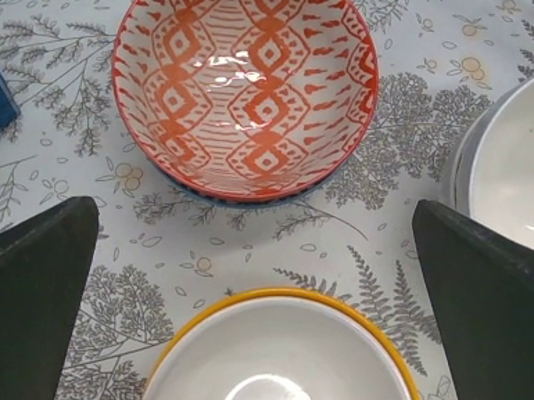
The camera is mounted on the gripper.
Relative to my fingertips, how far to the side is the white bowl seen at column 280, row 382, in centimetres? I'd say 1.2 centimeters to the right.
How far must I push the gripper forward so the fingertips line up with the red-white patterned bowl seen at column 247, row 65, in centimetres? Around 13.3 centimeters to go.
How far to the side of the end effector does the red-white patterned bowl seen at column 247, row 65 lie, in centimetres? Maybe 0.6 centimeters to the left.
